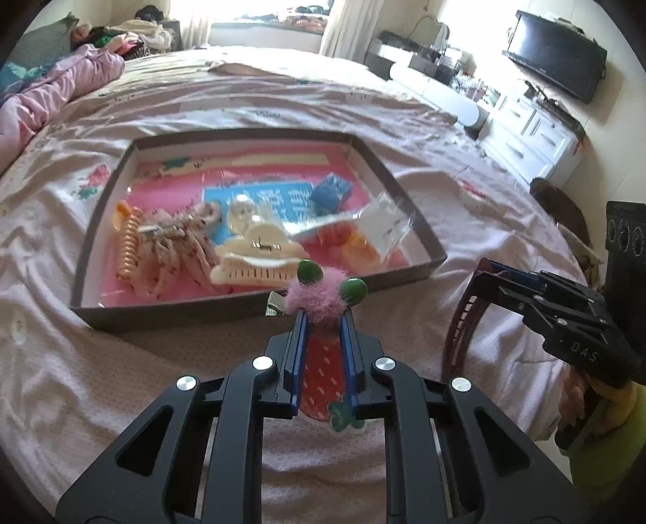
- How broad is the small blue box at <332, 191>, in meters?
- Probably around 0.033 m.
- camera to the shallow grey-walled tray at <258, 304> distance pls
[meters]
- I'd estimate 0.147 m.
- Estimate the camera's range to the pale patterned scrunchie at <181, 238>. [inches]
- Looks like 6.3 in.
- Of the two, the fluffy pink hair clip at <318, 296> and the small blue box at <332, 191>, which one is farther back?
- It's the small blue box.
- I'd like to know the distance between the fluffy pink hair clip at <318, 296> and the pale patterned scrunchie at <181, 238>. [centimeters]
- Estimated: 11.5 cm.
